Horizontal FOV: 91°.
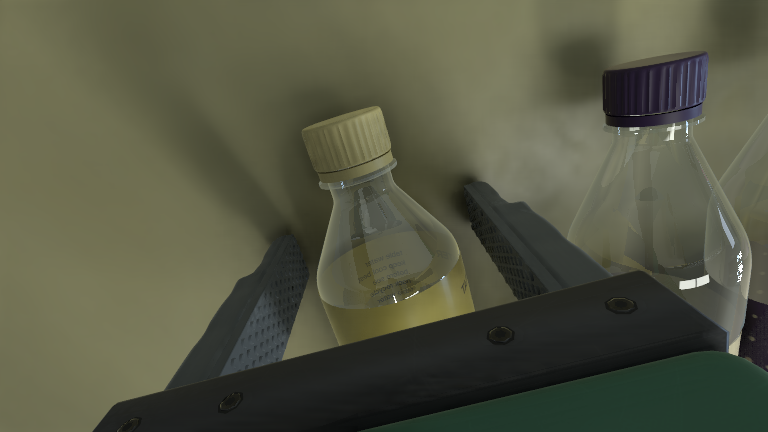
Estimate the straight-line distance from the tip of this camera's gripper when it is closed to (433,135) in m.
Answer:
0.052

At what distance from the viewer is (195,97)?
0.550ft

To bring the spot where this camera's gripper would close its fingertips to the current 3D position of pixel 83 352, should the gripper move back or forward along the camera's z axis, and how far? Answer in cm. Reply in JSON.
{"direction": "forward", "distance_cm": 2.7}

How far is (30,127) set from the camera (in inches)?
6.72

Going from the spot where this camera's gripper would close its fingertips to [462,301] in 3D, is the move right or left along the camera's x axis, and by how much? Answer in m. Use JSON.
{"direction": "right", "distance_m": 0.031}

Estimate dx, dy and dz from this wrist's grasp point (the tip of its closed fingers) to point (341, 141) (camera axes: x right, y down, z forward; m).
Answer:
(-0.014, -0.033, -0.056)

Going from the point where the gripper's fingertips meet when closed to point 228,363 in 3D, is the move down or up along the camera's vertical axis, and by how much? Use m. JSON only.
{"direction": "down", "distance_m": 0.032}

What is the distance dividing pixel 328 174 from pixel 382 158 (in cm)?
2.0

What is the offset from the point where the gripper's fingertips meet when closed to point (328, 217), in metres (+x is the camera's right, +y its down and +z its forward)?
(-0.027, -0.007, 0.002)

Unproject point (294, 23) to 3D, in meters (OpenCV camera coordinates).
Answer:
(-0.038, -0.081, 0.158)

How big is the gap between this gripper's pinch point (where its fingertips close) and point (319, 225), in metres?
0.033

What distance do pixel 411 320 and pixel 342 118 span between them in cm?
7.6

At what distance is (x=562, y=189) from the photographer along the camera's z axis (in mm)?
185

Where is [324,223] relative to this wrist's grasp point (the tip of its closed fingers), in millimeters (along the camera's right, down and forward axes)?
(-30, -4, 4)

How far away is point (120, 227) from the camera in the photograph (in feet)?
0.616

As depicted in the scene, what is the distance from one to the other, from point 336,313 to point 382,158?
0.061 m

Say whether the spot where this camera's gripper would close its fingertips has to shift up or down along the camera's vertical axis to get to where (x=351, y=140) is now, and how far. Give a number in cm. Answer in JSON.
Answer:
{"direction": "up", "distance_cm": 3.3}

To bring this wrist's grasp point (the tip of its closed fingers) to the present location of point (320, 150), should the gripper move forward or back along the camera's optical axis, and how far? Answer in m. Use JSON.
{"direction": "back", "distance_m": 0.053}

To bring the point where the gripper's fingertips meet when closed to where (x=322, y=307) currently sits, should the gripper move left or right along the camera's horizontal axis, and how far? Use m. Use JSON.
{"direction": "left", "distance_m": 0.033}

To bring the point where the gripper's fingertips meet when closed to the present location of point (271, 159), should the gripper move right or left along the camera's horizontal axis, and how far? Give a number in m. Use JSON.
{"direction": "left", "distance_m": 0.053}
